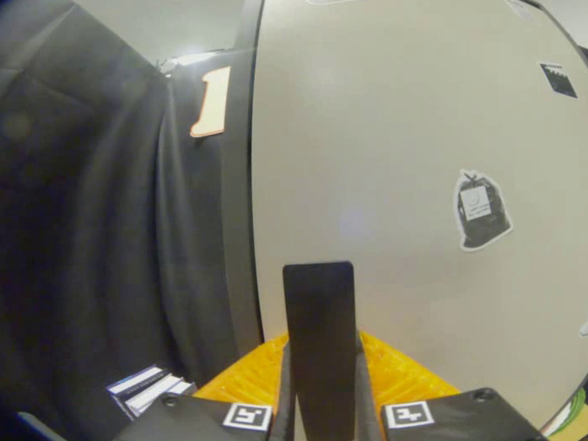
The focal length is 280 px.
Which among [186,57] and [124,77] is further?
[186,57]

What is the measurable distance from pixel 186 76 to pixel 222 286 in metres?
0.94

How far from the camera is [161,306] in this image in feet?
2.49

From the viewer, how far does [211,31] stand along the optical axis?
1.01 m

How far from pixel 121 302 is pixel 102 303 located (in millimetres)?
66

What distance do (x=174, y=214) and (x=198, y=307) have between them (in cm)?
33.1

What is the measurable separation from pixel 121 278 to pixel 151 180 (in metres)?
0.37

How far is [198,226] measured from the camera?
0.81 meters

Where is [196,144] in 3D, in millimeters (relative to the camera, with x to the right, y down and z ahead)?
(-333, -287, 856)

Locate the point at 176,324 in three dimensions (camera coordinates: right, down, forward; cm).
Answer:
(-37.8, 36.7, 75.9)

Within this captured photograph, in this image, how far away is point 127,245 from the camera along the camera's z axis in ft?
2.27

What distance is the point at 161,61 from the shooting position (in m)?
0.97

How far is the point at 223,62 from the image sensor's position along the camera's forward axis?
92.2 centimetres

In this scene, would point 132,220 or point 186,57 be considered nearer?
point 132,220

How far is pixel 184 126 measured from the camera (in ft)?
2.87

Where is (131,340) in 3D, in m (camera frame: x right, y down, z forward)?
(-0.473, 0.379, 0.612)

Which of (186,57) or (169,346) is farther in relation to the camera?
(186,57)

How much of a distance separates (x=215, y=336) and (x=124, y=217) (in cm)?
48.3

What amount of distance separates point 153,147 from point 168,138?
64 mm

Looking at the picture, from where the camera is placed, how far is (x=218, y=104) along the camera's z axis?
2.806 ft

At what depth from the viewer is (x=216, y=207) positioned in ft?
2.68
